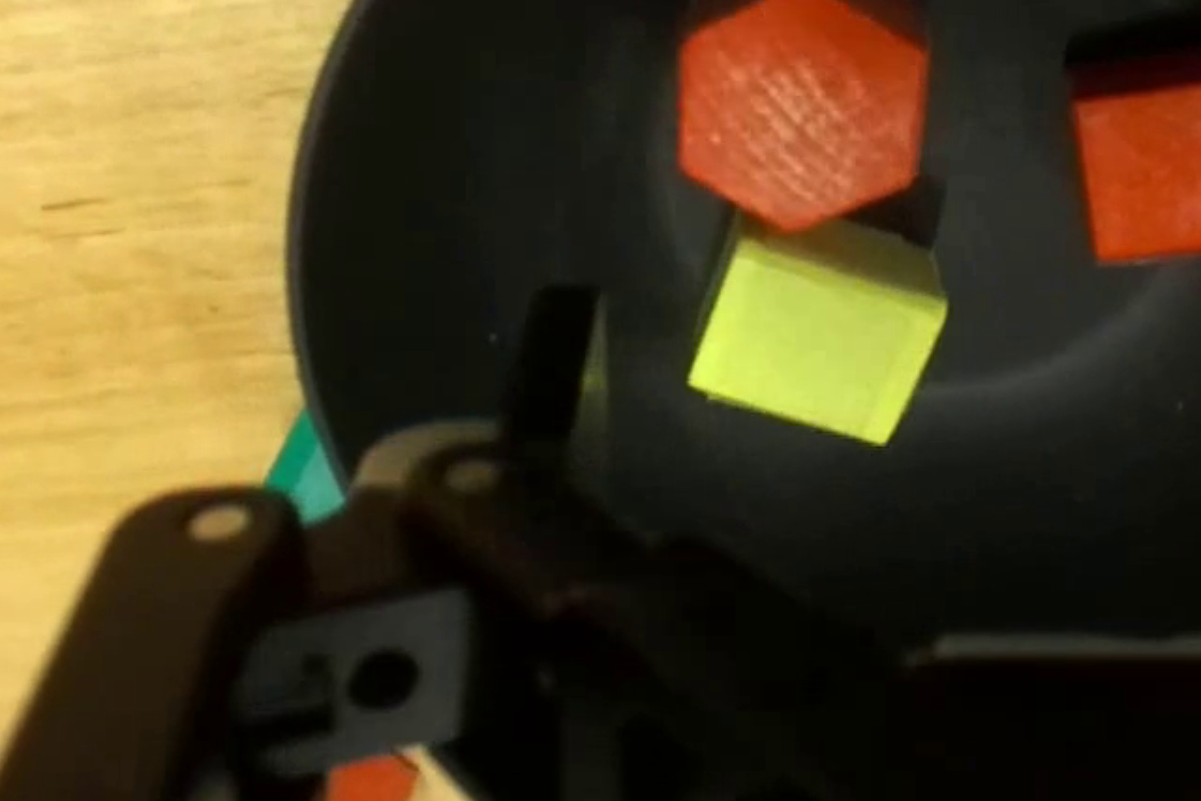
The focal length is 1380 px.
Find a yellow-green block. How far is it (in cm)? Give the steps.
Position in the image: (822, 321)
Edges: (715, 290), (930, 353)
Size in the image = √((930 − 715)² + (353 − 290)²) = 224 px
Actual size ≈ 3.4 cm
Distance = focal length × actual size / size in the image = 1380 × 3.4 / 224 = 20.9 cm
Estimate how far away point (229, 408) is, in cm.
26.7
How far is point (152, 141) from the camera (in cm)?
24.1
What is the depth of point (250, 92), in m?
0.23
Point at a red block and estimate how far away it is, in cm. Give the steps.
Position in the image: (805, 40)
Edges: (680, 83), (926, 83)
Size in the image = 926 − 680 = 246 px
Actual size ≈ 3.5 cm
Distance = focal length × actual size / size in the image = 1380 × 3.5 / 246 = 19.6 cm
